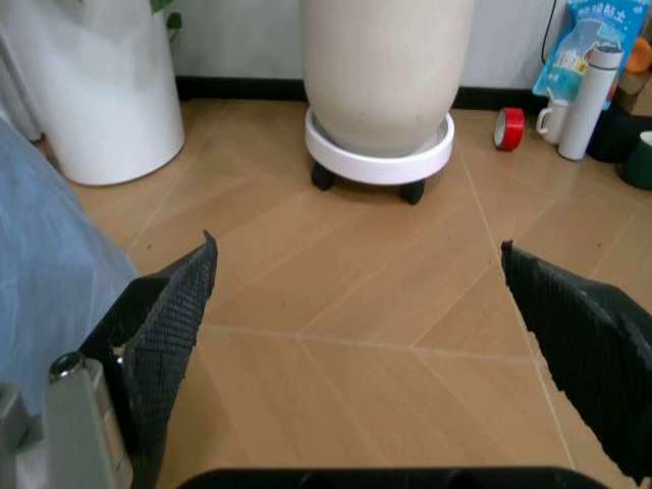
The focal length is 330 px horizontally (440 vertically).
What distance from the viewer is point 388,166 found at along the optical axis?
2.504 feet

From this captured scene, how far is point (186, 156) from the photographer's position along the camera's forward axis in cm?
100.4

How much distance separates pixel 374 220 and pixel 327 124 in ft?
0.676

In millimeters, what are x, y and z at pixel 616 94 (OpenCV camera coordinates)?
(842, -334, 935)

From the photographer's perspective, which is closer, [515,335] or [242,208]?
[515,335]

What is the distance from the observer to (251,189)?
0.886 meters

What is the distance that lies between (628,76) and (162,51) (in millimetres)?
1306

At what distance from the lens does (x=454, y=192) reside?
2.894 feet

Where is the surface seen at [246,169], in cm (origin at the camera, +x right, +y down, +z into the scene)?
(-22.4, -17.2, 95.1)

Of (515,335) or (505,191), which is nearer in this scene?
(515,335)

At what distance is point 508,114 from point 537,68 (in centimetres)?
30.6

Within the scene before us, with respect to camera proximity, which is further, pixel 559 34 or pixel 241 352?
pixel 559 34

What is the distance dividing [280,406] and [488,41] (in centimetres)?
113.4

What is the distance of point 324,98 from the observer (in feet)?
2.469

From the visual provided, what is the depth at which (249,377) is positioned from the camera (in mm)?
550

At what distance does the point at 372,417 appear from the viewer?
0.509 meters

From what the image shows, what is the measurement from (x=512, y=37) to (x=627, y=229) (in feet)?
1.982

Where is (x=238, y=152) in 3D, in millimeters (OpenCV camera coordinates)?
(-261, -224, 1014)

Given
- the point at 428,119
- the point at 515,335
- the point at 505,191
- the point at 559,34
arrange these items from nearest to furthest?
the point at 515,335 < the point at 428,119 < the point at 505,191 < the point at 559,34

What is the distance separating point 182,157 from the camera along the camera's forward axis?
0.998 metres

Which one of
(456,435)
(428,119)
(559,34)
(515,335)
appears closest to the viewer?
(456,435)

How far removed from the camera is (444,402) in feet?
1.714

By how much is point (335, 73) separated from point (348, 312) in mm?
376
